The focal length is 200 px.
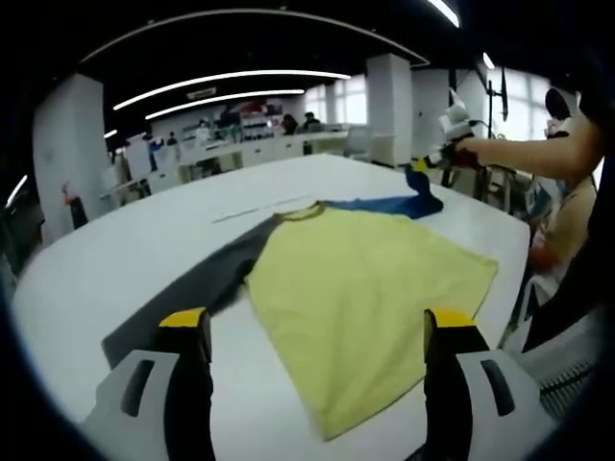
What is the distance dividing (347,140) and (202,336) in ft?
9.034

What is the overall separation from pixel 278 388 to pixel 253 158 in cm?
246.7

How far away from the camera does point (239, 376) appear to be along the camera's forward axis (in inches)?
6.32

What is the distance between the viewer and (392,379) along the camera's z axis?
147 millimetres

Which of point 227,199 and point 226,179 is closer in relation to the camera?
point 227,199

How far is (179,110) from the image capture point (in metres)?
3.972

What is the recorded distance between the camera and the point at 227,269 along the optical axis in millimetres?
301

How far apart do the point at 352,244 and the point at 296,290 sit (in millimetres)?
134

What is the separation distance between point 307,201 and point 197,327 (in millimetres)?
486

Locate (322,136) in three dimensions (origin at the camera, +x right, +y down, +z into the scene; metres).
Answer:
(0.098, -1.345, 2.843)

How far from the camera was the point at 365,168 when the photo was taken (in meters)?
0.846

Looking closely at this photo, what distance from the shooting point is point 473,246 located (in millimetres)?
317

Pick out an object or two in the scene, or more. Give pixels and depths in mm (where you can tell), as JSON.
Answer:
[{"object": "white table", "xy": [115, 250]}, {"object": "thin pale strip", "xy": [259, 208], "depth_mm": 524}, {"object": "grey sleeve", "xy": [197, 283], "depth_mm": 275}, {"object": "blue sleeve", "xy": [389, 204], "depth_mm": 493}]

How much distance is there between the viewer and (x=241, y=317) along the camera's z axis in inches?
9.17

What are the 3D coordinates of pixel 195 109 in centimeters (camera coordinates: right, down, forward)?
(-330.3, -321.3, 420.5)

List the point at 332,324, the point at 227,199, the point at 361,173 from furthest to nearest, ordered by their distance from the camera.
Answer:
the point at 361,173 → the point at 227,199 → the point at 332,324

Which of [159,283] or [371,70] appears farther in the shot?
[371,70]

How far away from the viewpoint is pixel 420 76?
3.223 m
